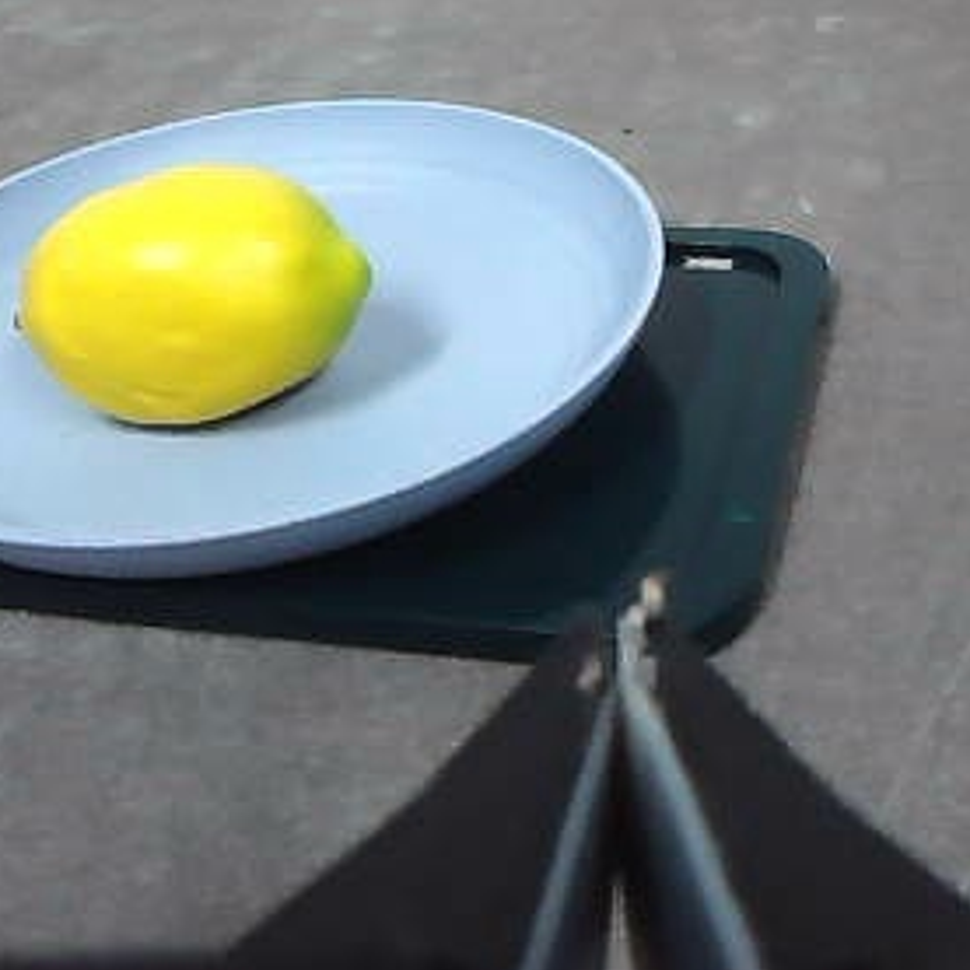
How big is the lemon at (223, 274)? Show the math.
Physical size ~ 6.9 cm
Endpoints: (48, 362), (330, 221)
Size in the image = sqrt((330 - 48)**2 + (362 - 221)**2) = 315 px
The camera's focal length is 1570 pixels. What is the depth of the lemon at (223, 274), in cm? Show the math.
Distance from the camera = focal length * physical size / size in the image = 1570 * 6.9 / 315 = 34.4 cm
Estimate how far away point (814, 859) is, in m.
0.089
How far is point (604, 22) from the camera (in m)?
0.582
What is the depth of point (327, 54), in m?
0.579
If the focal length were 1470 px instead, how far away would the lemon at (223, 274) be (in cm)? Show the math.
Distance from the camera = focal length * physical size / size in the image = 1470 * 6.9 / 315 = 32.2 cm
